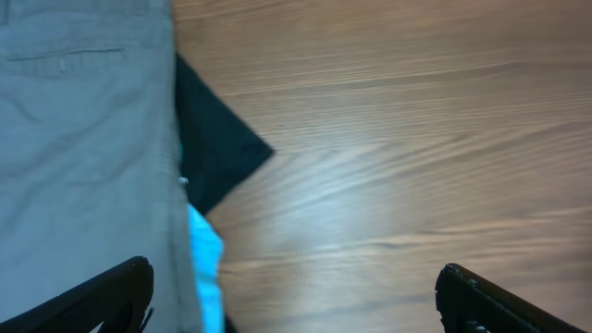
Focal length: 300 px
Centering the tool tip on the cloth seen at (x=93, y=198) calls for a sideways translation of 0.21m to the left.
The remaining forward travel before the fingers are even with the cloth seen at (x=93, y=198) is 0.19m.
